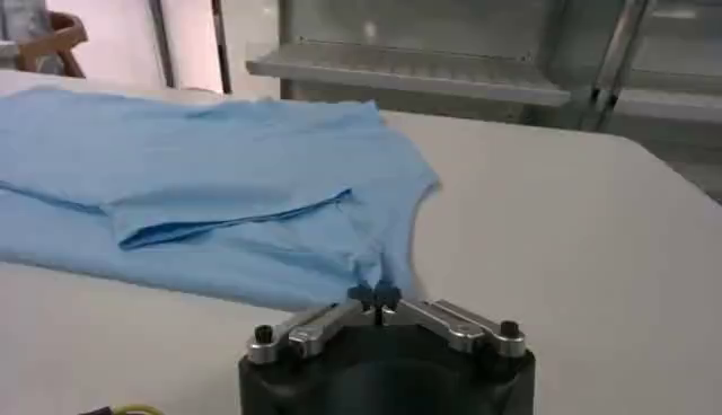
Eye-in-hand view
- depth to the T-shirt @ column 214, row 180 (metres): 0.33
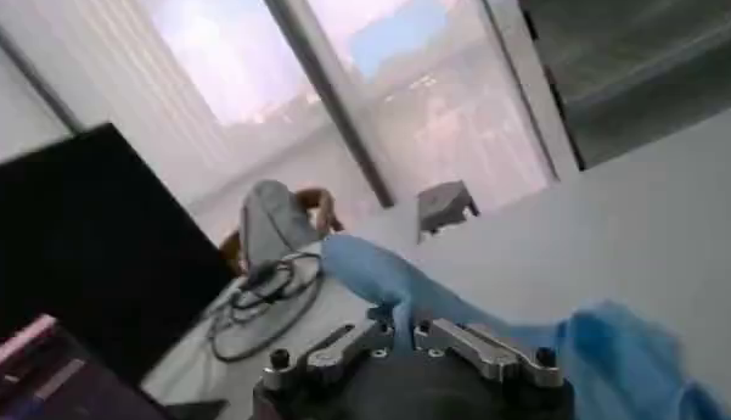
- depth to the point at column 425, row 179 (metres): 1.82
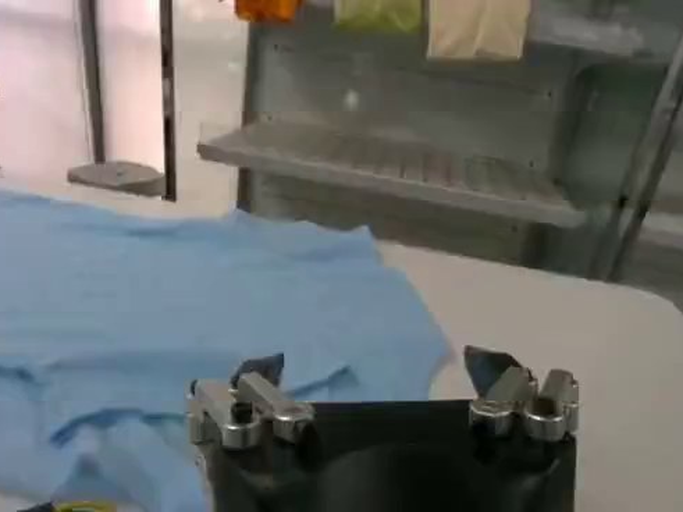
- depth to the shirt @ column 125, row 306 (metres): 0.36
